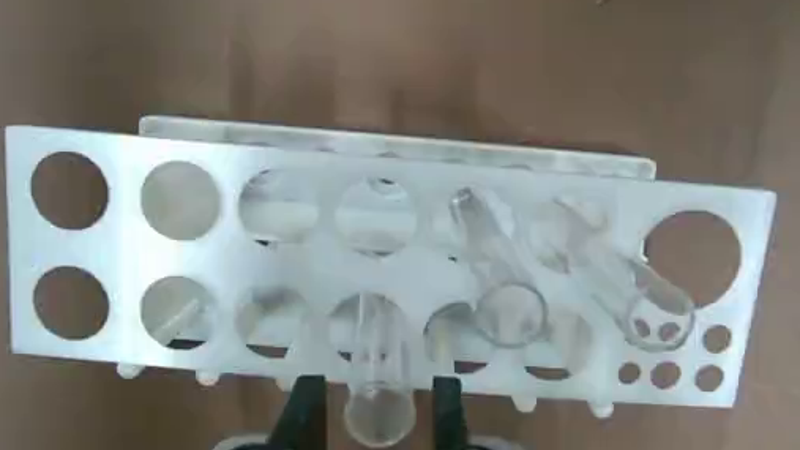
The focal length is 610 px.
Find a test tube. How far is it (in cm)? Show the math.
Position in the image: (510, 316)
Endpoints: (449, 207), (527, 343)
Size in pixels = √((527 − 449)² + (343 − 207)²) = 157 px
Actual size ≈ 4.5 cm
Depth = focal length × actual size / size in pixels = 610 × 4.5 / 157 = 17.5 cm
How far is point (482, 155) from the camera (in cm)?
26.6
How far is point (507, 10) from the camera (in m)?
0.26
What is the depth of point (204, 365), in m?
0.18
